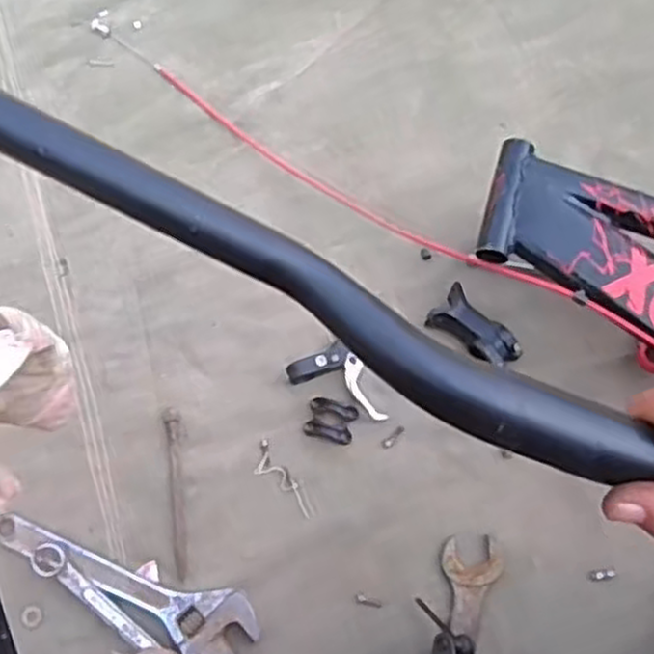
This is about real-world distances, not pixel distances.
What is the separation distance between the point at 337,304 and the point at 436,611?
51.8cm

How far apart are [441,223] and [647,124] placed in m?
0.27

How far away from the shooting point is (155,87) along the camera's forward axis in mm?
912

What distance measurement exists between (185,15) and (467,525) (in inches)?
26.46

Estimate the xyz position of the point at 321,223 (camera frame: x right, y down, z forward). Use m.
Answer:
(-0.007, -0.117, 0.873)

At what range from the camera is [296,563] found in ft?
2.41

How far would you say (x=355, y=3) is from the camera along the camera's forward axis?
940mm

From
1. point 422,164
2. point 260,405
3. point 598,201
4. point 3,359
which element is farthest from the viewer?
point 422,164

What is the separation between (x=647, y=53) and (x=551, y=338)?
379mm

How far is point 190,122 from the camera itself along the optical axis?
90.4 centimetres

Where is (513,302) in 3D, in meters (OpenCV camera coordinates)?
(0.198, -0.025, 0.819)

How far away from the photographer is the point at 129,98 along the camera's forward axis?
91.3 cm

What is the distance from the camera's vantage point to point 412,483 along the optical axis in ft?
2.44

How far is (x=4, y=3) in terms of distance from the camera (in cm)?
93.9

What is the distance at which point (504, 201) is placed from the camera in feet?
2.38

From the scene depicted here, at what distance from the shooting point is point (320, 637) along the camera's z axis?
2.367 feet

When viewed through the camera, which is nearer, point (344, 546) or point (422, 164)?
point (344, 546)

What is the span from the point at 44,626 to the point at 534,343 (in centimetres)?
57.9

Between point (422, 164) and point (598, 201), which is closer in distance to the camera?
point (598, 201)

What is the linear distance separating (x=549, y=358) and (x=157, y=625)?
48.2 centimetres

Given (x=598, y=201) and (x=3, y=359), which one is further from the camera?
(x=598, y=201)

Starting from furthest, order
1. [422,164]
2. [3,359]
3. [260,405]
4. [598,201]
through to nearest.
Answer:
[422,164]
[260,405]
[598,201]
[3,359]

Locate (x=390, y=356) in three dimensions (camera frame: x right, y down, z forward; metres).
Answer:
(0.025, 0.012, 0.305)
